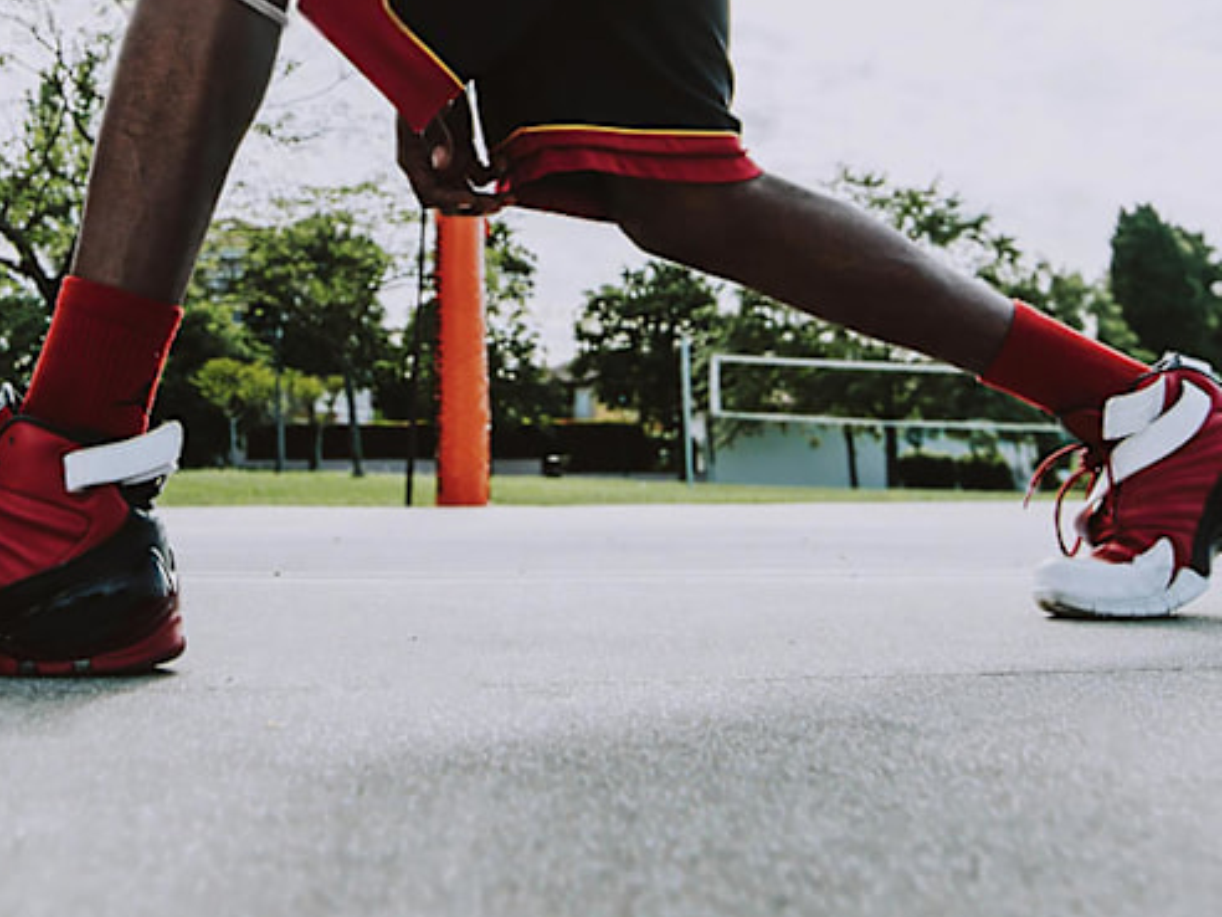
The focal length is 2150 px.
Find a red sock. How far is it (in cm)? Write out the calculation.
Pixel: (100, 361)
Endpoints: (68, 431), (132, 294)
Size in the image = sqrt((132 - 68)^2 + (431 - 294)^2) = 151 px
Physical size ≈ 9.6 cm
Depth = focal length * physical size / size in the image = 2150 * 9.6 / 151 = 136.7 cm
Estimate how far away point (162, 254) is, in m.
1.39
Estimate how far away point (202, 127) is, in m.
1.40
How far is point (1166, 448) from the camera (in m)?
1.66
